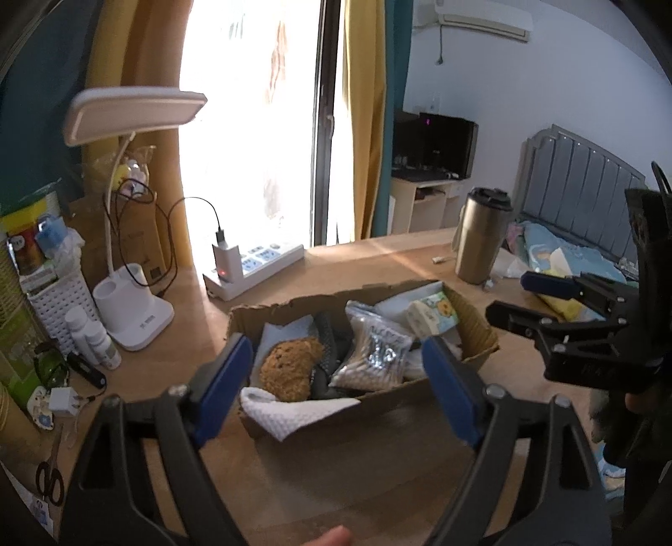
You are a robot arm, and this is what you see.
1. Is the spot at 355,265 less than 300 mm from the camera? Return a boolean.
false
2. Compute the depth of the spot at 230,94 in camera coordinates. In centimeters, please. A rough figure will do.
That's 109 cm.
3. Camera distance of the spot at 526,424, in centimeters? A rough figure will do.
Around 5 cm.
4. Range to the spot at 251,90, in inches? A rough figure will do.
Around 46 in.
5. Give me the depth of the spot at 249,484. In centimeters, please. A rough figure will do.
Around 16 cm.
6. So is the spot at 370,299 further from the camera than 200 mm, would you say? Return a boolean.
true
